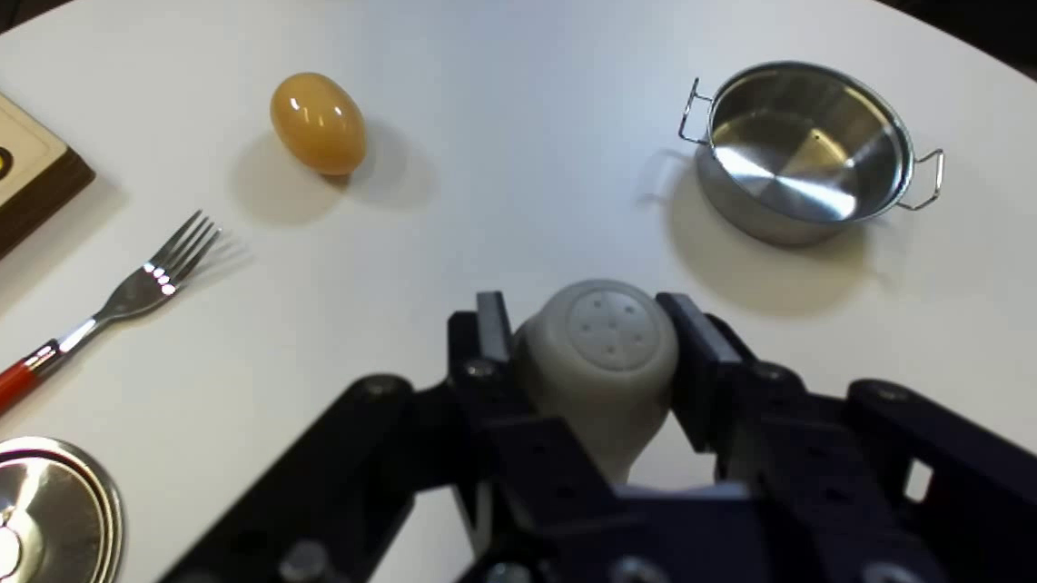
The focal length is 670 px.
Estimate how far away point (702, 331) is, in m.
0.15
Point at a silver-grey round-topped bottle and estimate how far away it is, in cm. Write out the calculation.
Location: (602, 378)
Edge pixels: (546, 303), (662, 423)
Size in pixels = √((662 - 546)² + (423 - 303)²) = 167 px
True size ≈ 3.4 cm
Distance from the camera = focal length × true size / size in pixels = 670 × 3.4 / 167 = 13.6 cm
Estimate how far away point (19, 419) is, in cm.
31.0
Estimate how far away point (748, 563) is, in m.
0.09
